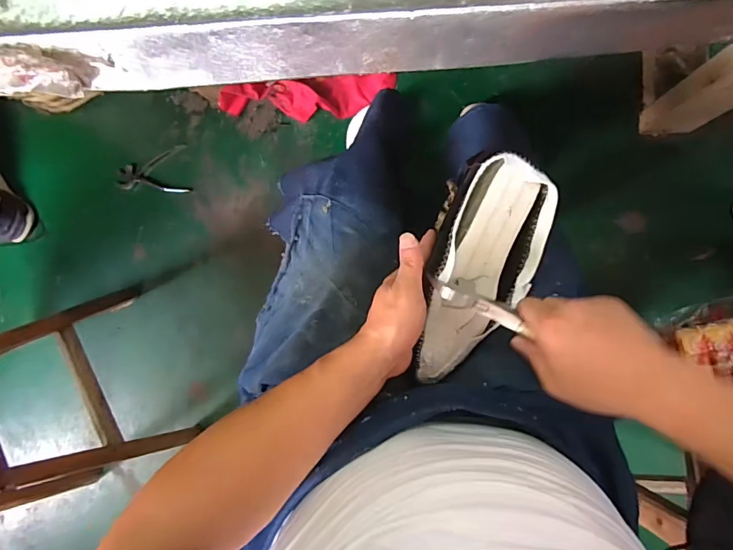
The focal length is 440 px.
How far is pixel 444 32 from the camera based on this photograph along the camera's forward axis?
0.324 metres

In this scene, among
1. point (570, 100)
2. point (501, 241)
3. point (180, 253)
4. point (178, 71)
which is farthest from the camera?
point (180, 253)

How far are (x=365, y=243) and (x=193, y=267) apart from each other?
0.705 m

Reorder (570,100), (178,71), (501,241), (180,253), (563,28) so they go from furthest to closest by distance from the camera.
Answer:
(180,253) > (570,100) > (501,241) > (178,71) > (563,28)

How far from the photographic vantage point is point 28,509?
110.5cm

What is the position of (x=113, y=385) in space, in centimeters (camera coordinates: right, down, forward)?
(-57.8, 25.2, 101.4)

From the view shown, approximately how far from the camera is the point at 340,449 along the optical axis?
0.394m

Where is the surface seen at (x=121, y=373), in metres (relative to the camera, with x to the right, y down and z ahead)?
(-0.570, 0.229, 1.027)

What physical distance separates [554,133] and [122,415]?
3.770 ft

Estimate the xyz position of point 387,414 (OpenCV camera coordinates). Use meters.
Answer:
(0.019, 0.128, 0.403)

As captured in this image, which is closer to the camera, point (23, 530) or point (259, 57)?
point (259, 57)

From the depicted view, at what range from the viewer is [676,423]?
29.7 centimetres

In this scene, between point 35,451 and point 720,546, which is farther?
point 35,451

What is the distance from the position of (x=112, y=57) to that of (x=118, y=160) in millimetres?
839

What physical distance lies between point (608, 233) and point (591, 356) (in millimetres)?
688

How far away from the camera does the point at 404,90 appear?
945 mm

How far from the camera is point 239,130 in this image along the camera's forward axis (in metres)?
1.006

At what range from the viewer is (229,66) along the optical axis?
0.360 m

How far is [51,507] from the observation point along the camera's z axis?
114.2cm

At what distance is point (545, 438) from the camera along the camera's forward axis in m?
0.391

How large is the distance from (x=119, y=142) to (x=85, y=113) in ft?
0.319

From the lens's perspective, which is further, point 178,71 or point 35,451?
point 35,451

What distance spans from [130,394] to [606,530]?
1038 mm
